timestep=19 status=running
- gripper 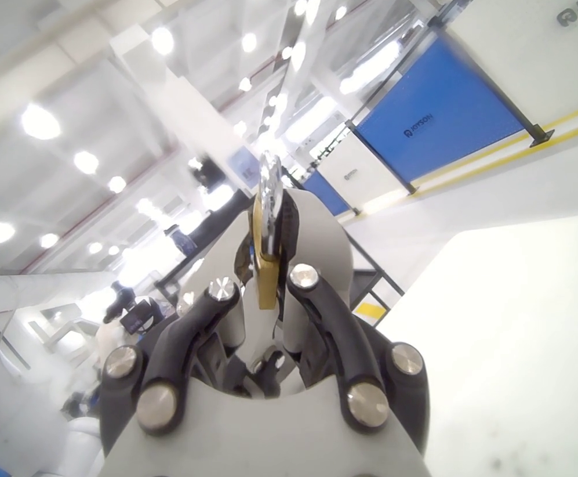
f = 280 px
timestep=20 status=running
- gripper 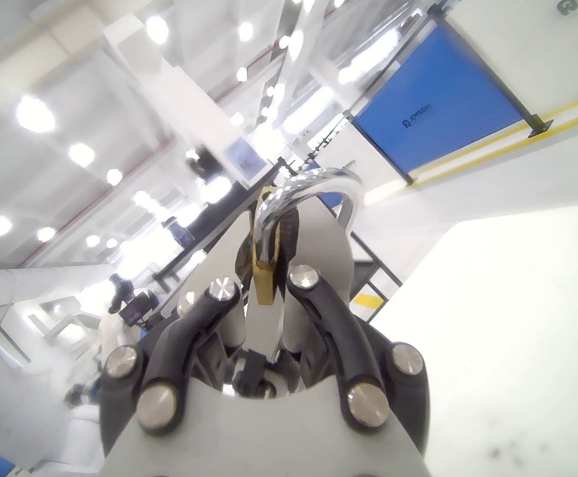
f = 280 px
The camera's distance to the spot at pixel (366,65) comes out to 5.47 metres.
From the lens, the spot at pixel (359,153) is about 3.60 metres away.
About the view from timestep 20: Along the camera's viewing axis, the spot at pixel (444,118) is 2.46 metres out.
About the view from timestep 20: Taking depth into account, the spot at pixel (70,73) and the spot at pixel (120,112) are 1.03 metres apart.
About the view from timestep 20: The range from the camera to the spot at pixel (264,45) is 4.77 metres.
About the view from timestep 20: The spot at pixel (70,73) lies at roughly 2.84 metres from the camera.
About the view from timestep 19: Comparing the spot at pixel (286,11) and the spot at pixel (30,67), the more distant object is the spot at pixel (286,11).
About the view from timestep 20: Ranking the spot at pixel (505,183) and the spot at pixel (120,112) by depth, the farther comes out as the spot at pixel (120,112).
